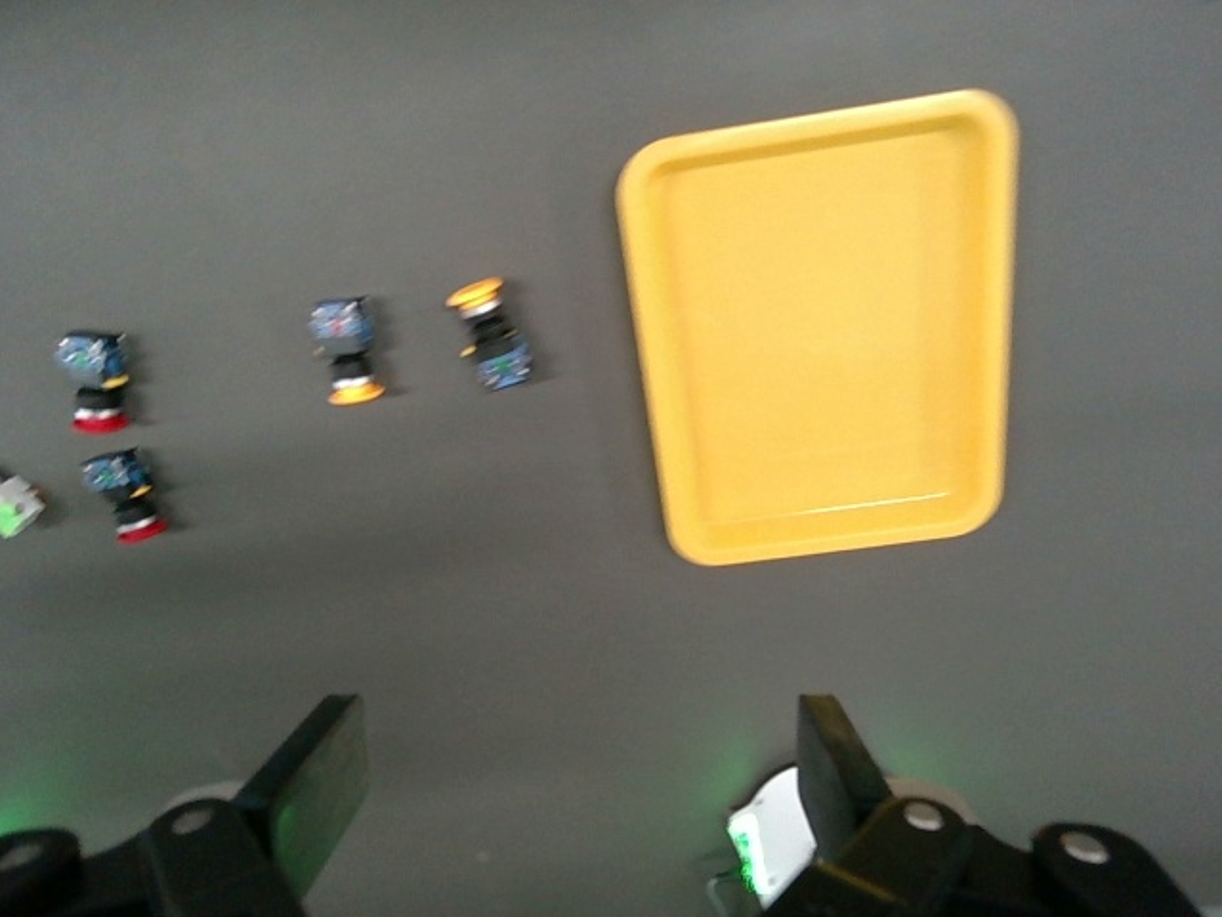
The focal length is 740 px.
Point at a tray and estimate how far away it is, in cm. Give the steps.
Pixel: (816, 258)
Edge pixels: (809, 117), (873, 544)
Apparent span = sqrt((873 - 809)**2 + (544 - 117)**2) = 432 px
Real span ~ 33.2 cm
Distance = focal length * real span / apparent span = 740 * 33.2 / 432 = 56.9 cm
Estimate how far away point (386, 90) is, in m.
0.514
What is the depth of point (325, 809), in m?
0.131
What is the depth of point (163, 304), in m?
0.580
